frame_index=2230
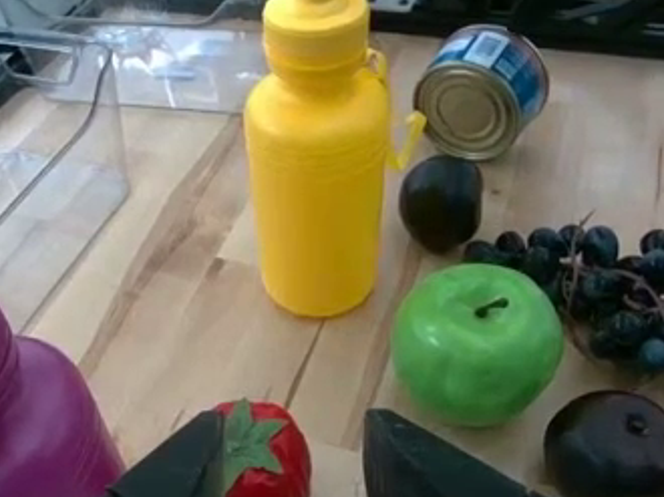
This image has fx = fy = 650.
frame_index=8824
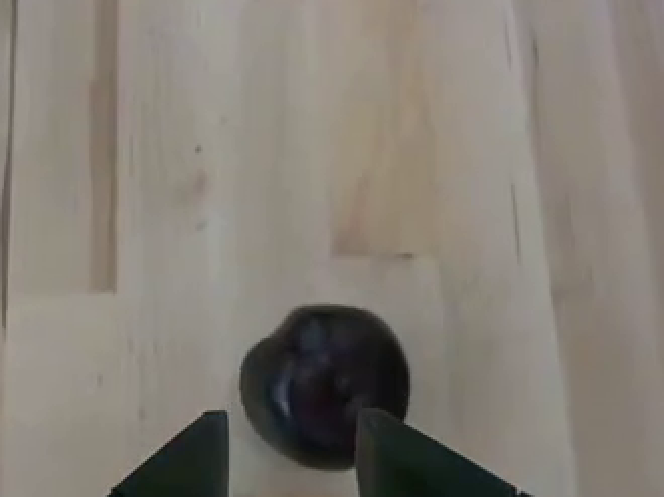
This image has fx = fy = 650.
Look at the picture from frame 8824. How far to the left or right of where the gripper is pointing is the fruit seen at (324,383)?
Right 17 mm.
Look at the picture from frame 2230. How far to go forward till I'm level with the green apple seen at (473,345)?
180 mm.
